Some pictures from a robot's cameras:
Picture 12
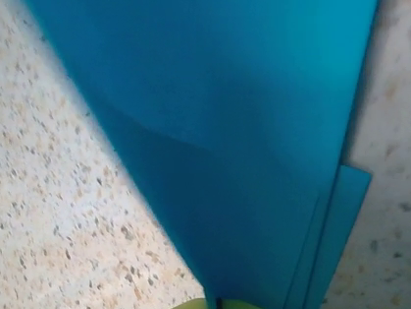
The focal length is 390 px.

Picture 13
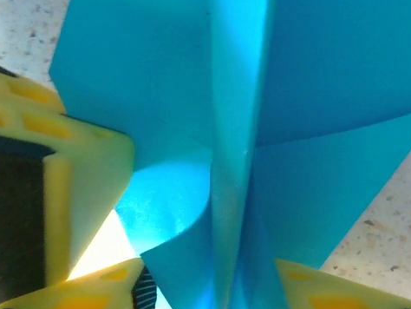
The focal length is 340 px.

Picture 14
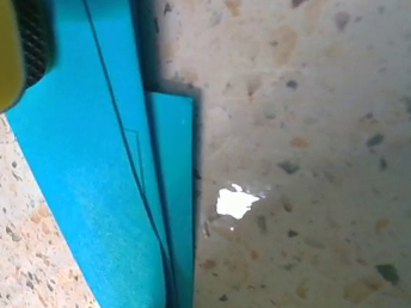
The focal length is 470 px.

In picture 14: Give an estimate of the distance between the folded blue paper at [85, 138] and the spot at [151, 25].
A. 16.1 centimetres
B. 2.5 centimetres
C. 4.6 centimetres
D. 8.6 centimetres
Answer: B.
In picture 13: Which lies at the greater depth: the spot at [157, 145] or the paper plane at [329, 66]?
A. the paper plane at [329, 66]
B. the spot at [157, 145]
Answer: B.
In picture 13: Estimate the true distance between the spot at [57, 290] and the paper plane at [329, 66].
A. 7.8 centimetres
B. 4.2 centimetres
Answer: A.
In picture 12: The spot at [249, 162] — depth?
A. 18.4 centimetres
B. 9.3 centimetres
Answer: B.
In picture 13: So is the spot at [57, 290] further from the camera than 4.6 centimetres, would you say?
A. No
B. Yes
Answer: B.
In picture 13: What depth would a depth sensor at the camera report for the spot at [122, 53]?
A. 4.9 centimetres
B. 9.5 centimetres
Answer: B.
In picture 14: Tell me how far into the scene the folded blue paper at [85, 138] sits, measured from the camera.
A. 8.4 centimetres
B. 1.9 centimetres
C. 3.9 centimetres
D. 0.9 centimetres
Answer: A.
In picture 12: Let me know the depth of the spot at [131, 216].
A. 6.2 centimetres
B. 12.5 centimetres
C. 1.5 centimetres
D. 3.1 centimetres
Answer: B.
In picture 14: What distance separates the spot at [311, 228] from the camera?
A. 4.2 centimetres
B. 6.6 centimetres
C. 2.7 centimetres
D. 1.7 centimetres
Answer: B.
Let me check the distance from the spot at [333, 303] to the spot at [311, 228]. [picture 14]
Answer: 1.1 centimetres.
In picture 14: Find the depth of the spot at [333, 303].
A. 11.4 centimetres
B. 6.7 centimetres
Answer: B.
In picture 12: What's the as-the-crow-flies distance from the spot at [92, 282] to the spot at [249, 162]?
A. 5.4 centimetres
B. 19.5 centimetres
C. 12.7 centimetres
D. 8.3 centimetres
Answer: D.
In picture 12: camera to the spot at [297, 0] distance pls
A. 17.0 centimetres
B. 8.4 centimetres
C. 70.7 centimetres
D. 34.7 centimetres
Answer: B.
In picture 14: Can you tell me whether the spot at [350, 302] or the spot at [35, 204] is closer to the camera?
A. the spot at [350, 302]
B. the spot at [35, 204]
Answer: A.
